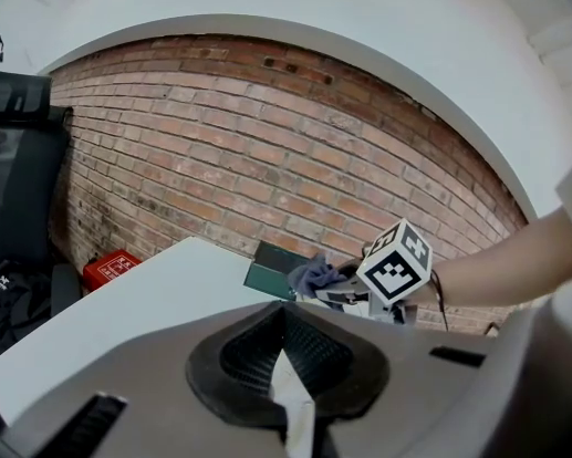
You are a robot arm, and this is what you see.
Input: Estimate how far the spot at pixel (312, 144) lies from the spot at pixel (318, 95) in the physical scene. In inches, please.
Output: approximately 6.3 in
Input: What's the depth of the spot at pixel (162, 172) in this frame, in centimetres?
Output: approximately 48.6 cm
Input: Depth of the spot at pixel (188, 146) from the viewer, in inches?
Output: approximately 18.3 in
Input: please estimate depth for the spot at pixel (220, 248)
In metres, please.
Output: approximately 0.537 m
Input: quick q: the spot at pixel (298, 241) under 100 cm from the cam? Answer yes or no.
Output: yes
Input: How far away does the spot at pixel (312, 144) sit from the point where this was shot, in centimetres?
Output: approximately 45.7 cm
